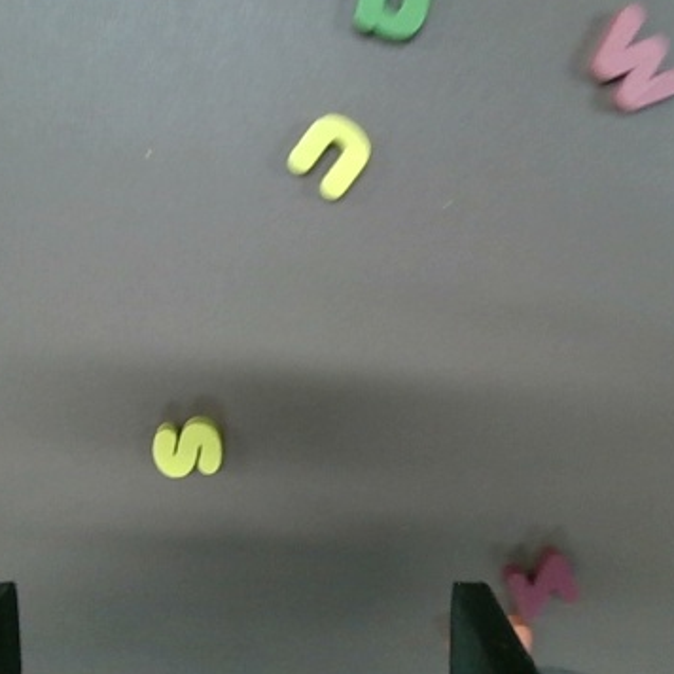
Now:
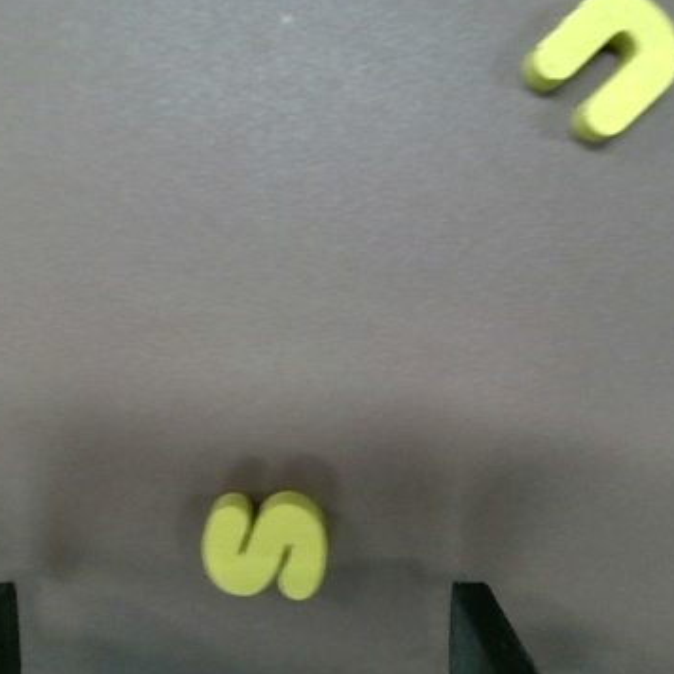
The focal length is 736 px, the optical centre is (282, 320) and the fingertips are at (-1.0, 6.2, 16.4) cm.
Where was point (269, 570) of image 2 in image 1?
[192, 460]
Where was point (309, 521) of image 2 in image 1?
[210, 430]
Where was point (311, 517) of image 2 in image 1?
[211, 428]
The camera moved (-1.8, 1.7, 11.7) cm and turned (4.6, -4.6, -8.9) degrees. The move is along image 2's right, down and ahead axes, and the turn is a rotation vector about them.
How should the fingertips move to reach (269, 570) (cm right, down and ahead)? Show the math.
Match in image 1: (192, 460)
Lens distortion: small
Without the rotation = (192, 460) rotated by (-4.6, 4.6, 8.9) degrees = (225, 509)
Disparity in y = 509 - 570 = -61 px
Pixels from centre = 509 - 320 = 189 px
Depth = (focal length * move down - pixels from centre * move ahead) / disparity = (736 * 1.7 - 189 * 11.7) / (-61) = (1251.2 - 2211.3) / (-61) = -960.1 / (-61) = 15.7 cm
Right of the camera = (x - centre x) * depth / focal length = (269 - 282) * 15.7 / 736 = -0.3 cm
Down from the camera = (y - centre y) * depth / focal length = (570 - 320) * 15.7 / 736 = 5.3 cm
Offset = (right, down, depth) - fingertips = (-0.3, 5.3, 15.7) - (-1.0, 6.2, 16.4) = (0.7, -0.9, -0.7) cm
Between the fingers? yes
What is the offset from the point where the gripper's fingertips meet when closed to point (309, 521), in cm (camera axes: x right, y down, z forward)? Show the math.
Match in image 1: (210, 430)
Lens distortion: small
Without the rotation = (210, 430) rotated by (-4.6, 4.6, 8.9) degrees = (248, 482)
Disparity in x = 248 - 309 = -61 px
Pixels from centre = 248 - 282 = -34 px
Depth = (focal length * move right - pixels from centre * move ahead) / disparity = (736 * (-1.8) - (-34) * 11.7) / (-61) = (-1324.8 - (-397.8)) / (-61) = -927 / (-61) = 15.2 cm
Right of the camera = (x - centre x) * depth / focal length = (309 - 282) * 15.2 / 736 = 0.6 cm
Down from the camera = (y - centre y) * depth / focal length = (521 - 320) * 15.2 / 736 = 4.2 cm
Offset = (right, down, depth) - fingertips = (0.6, 4.2, 15.2) - (-1.0, 6.2, 16.4) = (1.6, -2.0, -1.2) cm
Between the fingers? no
